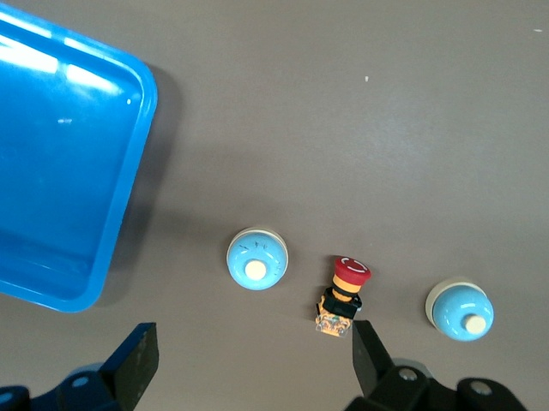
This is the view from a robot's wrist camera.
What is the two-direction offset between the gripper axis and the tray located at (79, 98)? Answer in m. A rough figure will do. 0.18 meters to the left, then 0.15 meters up
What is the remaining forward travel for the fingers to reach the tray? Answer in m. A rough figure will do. around 0.18 meters
